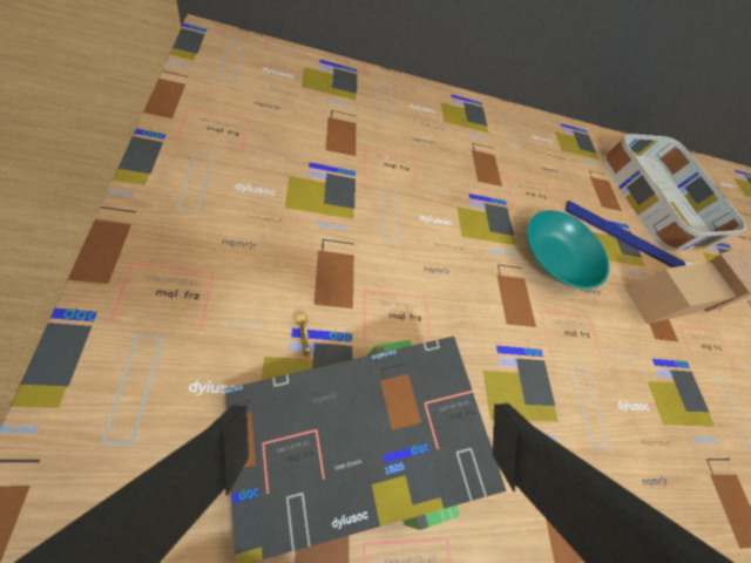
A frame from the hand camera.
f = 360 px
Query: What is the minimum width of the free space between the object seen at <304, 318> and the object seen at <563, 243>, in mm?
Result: 264
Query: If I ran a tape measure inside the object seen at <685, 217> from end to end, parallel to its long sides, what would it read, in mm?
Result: 188
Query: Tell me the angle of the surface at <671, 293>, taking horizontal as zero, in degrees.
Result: 90
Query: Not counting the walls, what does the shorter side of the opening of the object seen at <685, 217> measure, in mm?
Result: 138
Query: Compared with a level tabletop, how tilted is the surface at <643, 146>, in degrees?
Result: 90
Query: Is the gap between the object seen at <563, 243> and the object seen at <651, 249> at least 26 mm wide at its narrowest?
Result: yep
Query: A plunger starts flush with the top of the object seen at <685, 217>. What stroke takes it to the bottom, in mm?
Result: 41
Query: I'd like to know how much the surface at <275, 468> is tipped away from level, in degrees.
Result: 16
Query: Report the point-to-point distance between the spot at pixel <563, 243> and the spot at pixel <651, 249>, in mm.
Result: 153
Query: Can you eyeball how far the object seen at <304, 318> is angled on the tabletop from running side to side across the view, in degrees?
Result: 77
